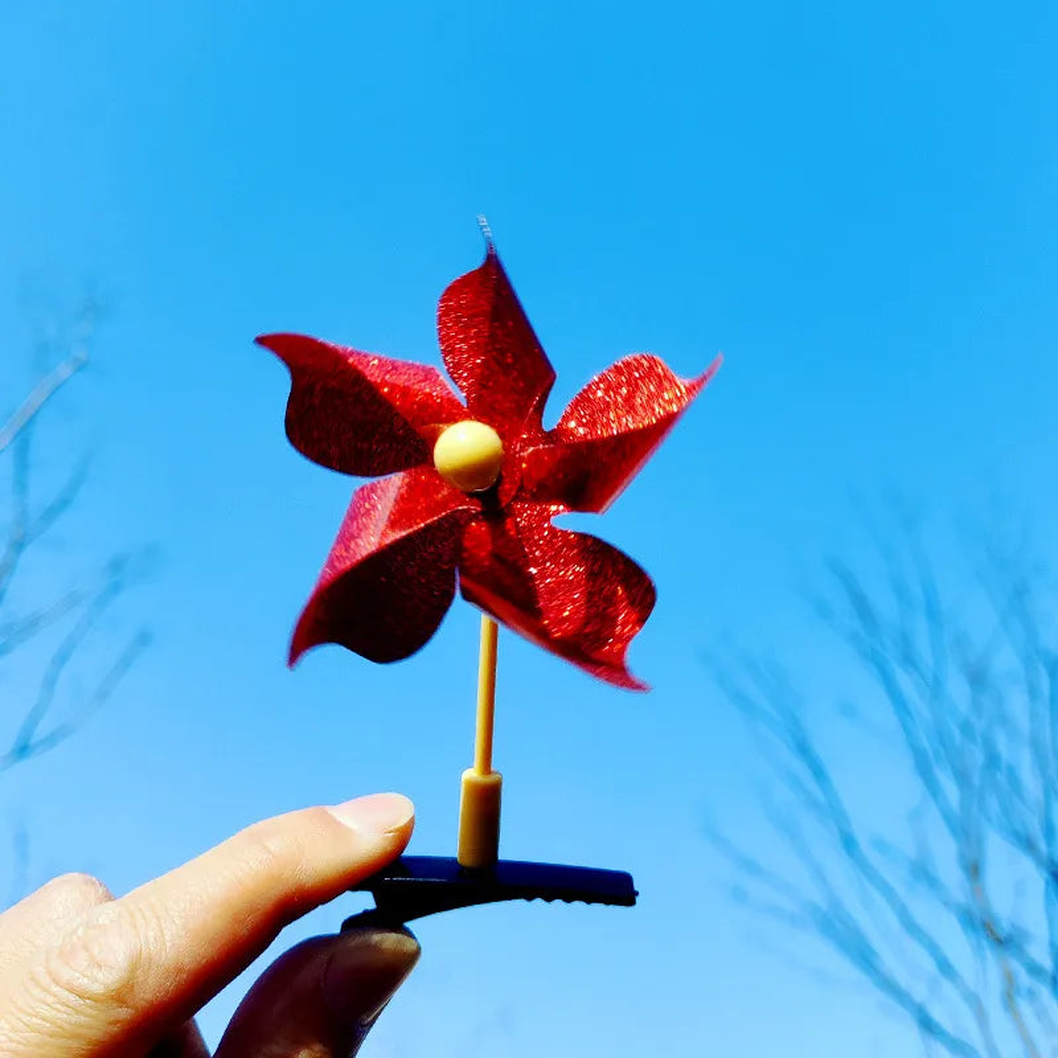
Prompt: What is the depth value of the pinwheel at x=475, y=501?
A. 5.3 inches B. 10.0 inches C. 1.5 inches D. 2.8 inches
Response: B.

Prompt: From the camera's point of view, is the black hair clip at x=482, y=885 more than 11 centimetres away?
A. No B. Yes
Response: B.

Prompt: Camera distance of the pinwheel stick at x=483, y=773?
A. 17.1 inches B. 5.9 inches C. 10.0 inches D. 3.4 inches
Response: C.

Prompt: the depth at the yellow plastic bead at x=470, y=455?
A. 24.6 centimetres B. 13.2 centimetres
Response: A.

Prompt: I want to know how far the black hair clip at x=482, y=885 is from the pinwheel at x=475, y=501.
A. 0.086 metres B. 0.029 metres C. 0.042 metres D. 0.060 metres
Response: D.

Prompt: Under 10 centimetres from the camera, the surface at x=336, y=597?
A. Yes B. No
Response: B.

